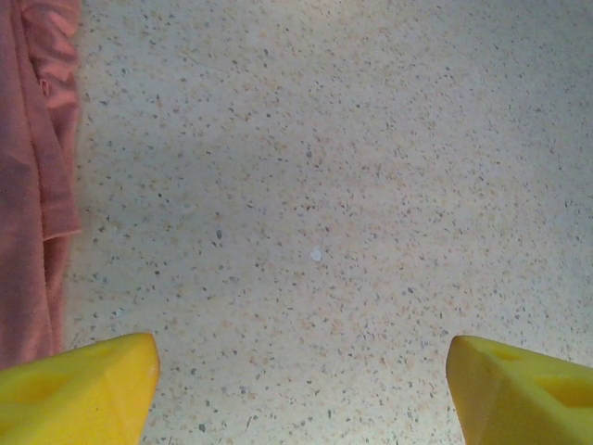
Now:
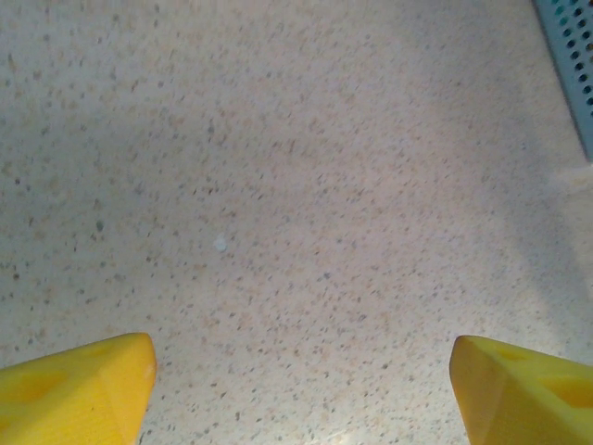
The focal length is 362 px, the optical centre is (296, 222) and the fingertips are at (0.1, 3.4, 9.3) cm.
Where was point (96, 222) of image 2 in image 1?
[216, 231]
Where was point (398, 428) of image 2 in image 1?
out of view
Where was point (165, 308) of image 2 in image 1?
[270, 308]
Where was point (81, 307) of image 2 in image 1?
[203, 302]
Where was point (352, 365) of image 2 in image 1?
[435, 378]
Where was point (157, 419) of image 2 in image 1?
[261, 407]
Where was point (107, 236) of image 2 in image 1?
[224, 243]
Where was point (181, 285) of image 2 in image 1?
[283, 289]
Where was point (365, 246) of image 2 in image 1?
[447, 264]
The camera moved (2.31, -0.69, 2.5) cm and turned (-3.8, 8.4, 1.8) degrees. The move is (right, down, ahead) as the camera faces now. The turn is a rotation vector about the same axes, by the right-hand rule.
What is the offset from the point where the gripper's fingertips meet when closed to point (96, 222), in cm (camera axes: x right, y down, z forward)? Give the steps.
In image 1: (216, 231)
Lens distortion: small
Corrected for the turn = (216, 231) rotated by (3.8, -8.4, -1.8) degrees = (158, 210)
Shift in x = 158 - 96 = 62 px
Pixels from centre = 158 - 296 = -138 px
Depth = (focal length * move right - pixels from centre * move ahead) / shift = (362 * 2.31 - (-138) * 2.5) / 62 = (836.22 - (-345)) / 62 = 1181.22 / 62 = 19.1 cm
Right of the camera = (x - centre x) * depth / focal length = (96 - 296) * 19.1 / 362 = -10.6 cm
Down from the camera = (y - centre y) * depth / focal length = (222 - 222) * 19.1 / 362 = 0.0 cm
From the fingertips = (right, down, depth) - fingertips = (-10.6, 0.0, 19.1) - (0.1, 3.4, 9.3) = (-10.7, -3.4, 9.8) cm
Between the fingers? no
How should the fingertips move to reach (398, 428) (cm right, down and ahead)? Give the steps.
In image 1: out of view, so can't triangulate
Depth by eye ~ 23.7 cm
Right of the camera ~ 6.8 cm
Down from the camera ~ 13.7 cm
From the fingertips = (right, down, depth) - fingertips = (6.8, 13.7, 23.7) - (0.1, 3.4, 9.3) = (6.7, 10.3, 14.4) cm
Between the fingers? no
